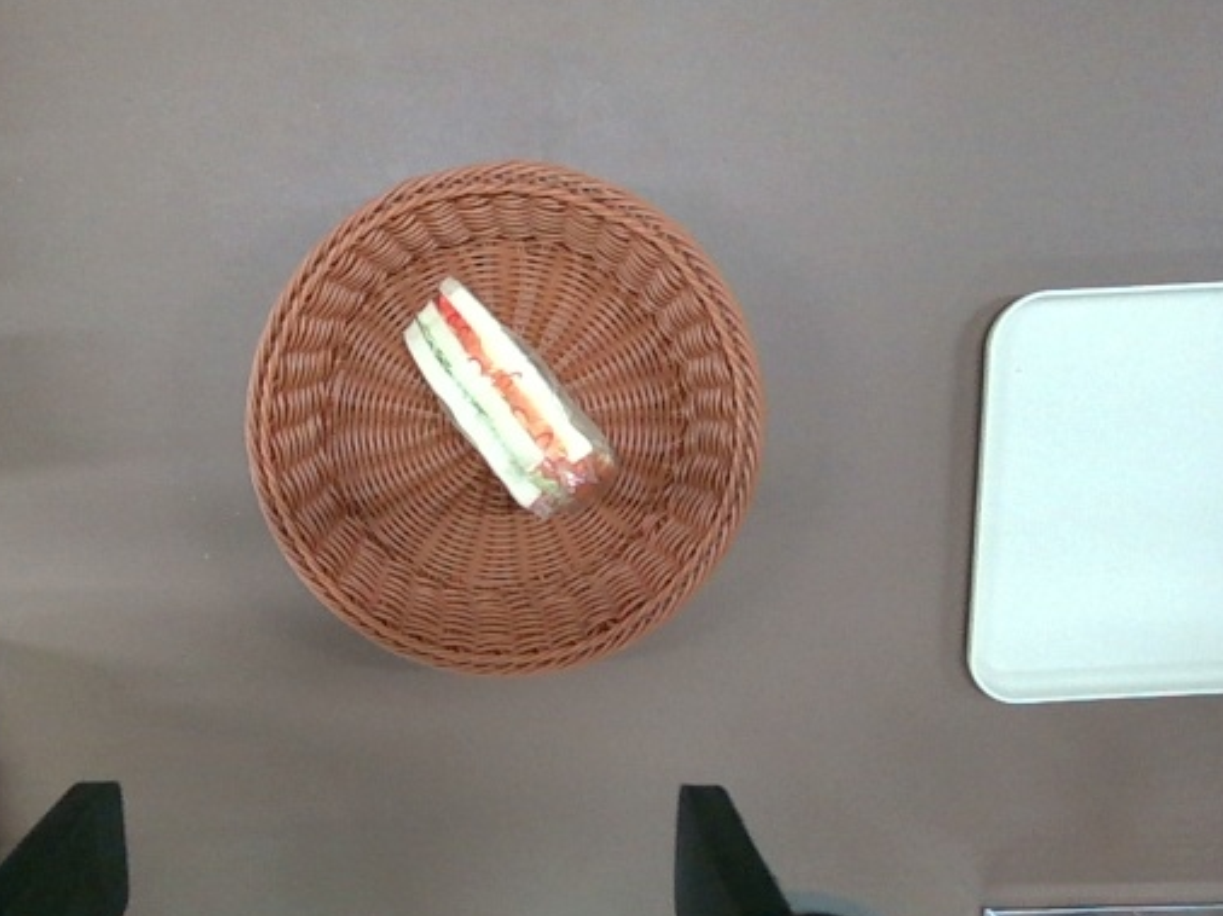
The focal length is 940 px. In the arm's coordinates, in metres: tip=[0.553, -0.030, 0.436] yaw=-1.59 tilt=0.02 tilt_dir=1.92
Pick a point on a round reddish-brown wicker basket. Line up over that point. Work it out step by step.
Round reddish-brown wicker basket: pixel (383, 503)
Going straight down, the gripper lands at: (469, 464)
Offset right in the image ≈ -0.054 m
Offset up in the image ≈ -0.024 m
Image right, in the arm's axes = (cos(yaw), sin(yaw)) = (cos(-1.59), sin(-1.59)) = (-0.019, -1.000)
Image up, in the arm's axes = (-sin(yaw), cos(yaw)) = (1.000, -0.019)
Move = offset right * image right + offset up * image up = -0.054 * (-0.019, -1.000) + (-0.024) * (1.000, -0.019) = (-0.023, 0.054) m
Goal = tip + move = (0.553, -0.030) + (-0.023, 0.054) = (0.530, 0.024) m
Distance to move = sqrt((-0.023)^2 + 0.054^2) = 0.059 m
Lined up to begin with (within 0.02 m)? 0.059 >= 0.02, so no
